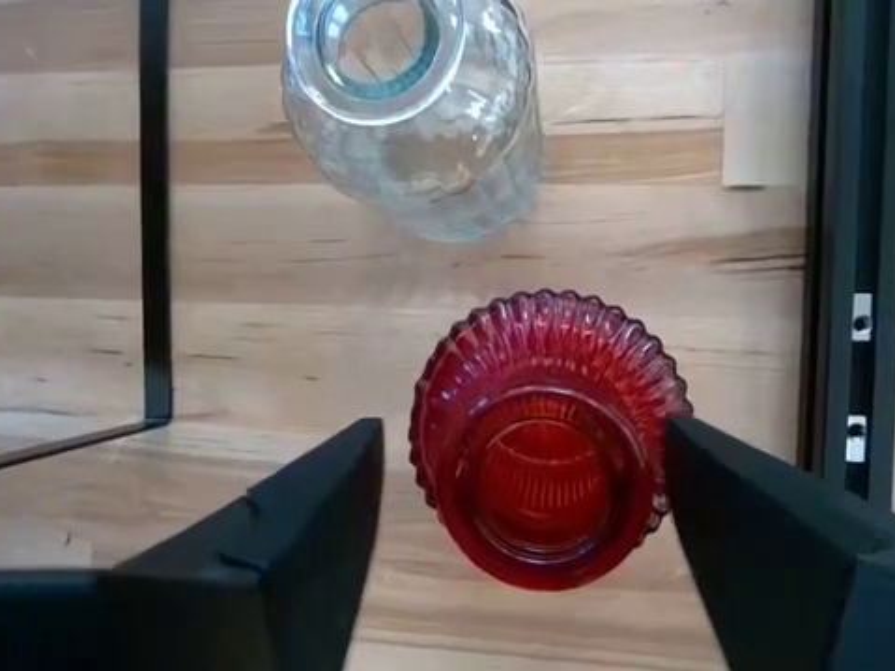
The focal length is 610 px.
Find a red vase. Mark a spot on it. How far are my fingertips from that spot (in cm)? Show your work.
Where the fingertips would meet: at (527, 441), depth: about 10.9 cm
Red vase: at (550, 391), depth: about 10.0 cm
Forward = object depth - fingertip depth = 10.0 - 10.9 = -0.9 cm
Right of the fingertips: about 0.3 cm
Down from the fingertips: about -1.0 cm
Distance = sqrt(forward^2 + right^2 + down^2) = sqrt((-0.9)^2 + 0.3^2 + (-1.0)^2) = 1.4 cm
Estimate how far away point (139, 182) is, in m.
0.23
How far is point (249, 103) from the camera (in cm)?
22.5
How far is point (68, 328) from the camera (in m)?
0.24
